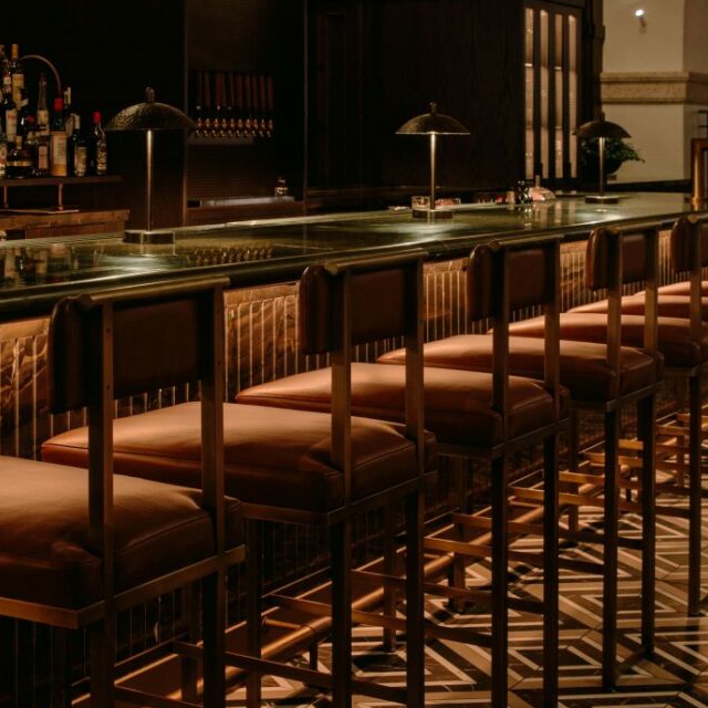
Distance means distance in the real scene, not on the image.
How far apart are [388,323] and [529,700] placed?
1.50 meters

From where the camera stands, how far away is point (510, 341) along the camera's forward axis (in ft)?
14.1

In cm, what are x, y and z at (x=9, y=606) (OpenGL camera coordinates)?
(-49, -36, -222)

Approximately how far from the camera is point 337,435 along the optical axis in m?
2.78

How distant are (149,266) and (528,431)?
91 cm

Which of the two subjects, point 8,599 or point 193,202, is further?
point 193,202

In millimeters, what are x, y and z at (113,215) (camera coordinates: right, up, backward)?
(-1045, 603, -6772)

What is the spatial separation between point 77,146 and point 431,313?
7.28 ft

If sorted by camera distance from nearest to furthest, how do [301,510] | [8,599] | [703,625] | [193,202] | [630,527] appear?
[8,599] < [301,510] < [703,625] < [630,527] < [193,202]

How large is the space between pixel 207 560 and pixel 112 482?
259mm

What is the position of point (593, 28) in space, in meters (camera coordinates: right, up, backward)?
(1.95, 2.65, -12.81)

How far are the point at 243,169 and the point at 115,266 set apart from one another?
15.2 feet

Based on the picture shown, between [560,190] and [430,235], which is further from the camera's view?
[560,190]

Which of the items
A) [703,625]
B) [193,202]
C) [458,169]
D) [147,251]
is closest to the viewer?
[147,251]

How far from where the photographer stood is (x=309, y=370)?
4.66 metres

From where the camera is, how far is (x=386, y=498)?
9.63 ft

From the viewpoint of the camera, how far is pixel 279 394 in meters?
3.38

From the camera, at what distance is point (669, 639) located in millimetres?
4552

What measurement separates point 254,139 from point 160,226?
3.20ft

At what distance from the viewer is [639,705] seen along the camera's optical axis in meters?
4.03

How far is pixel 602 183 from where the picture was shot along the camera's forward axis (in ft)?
22.3

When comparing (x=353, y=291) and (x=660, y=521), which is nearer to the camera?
(x=353, y=291)

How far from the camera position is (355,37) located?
10.2 metres
